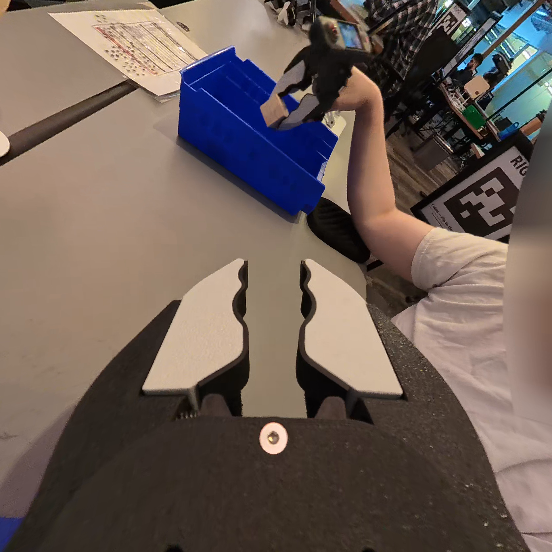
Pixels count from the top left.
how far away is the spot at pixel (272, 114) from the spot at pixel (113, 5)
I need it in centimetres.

about 42.6 cm

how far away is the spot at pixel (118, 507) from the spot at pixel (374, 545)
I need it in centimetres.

about 4.3 cm

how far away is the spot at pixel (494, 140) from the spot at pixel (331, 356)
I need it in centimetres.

about 554.4 cm

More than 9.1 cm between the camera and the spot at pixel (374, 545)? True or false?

false

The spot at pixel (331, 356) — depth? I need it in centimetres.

about 7.2 cm

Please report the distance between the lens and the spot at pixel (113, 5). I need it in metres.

about 0.485 m

